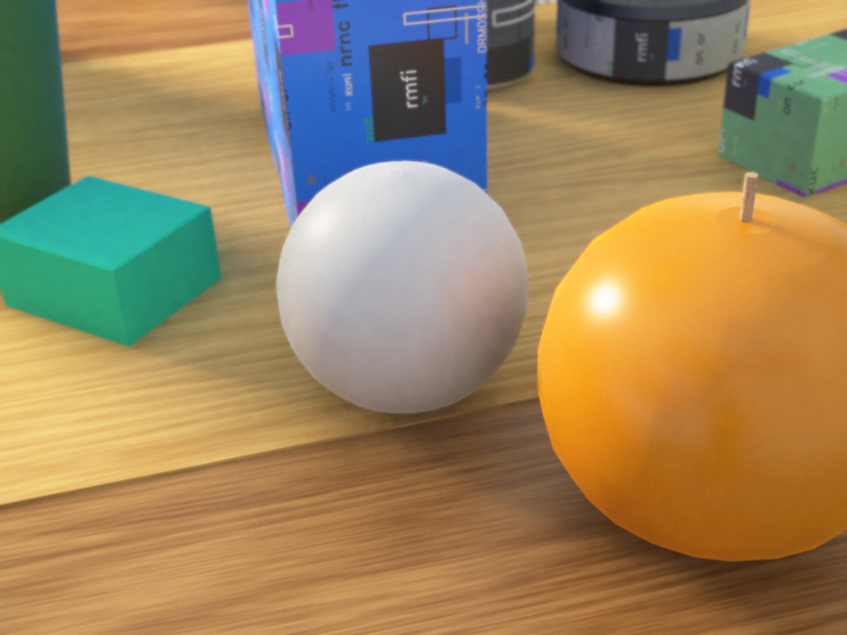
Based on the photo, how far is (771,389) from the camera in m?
0.215

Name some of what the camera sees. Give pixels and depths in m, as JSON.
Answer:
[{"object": "ball", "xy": [402, 287], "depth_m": 0.268}]

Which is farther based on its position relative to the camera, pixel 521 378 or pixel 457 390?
pixel 521 378

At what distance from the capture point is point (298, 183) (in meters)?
0.347

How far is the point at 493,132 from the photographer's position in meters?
0.464

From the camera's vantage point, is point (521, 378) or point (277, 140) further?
point (277, 140)

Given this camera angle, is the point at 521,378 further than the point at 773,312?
Yes

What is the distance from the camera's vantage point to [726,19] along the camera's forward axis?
0.487 metres

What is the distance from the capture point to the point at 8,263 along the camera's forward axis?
1.150ft

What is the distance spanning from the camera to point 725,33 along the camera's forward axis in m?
0.490

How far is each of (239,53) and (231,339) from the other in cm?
24.9

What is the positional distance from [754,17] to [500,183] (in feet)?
0.726

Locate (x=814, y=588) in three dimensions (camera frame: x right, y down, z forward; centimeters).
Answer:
(8.6, 6.0, 25.3)

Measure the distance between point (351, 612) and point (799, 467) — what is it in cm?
10.0

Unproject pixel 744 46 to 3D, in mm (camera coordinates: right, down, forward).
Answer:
(142, -120, 511)

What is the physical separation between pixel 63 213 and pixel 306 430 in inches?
4.50

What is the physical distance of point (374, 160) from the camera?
34.8 cm

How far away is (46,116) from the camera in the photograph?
0.380 m
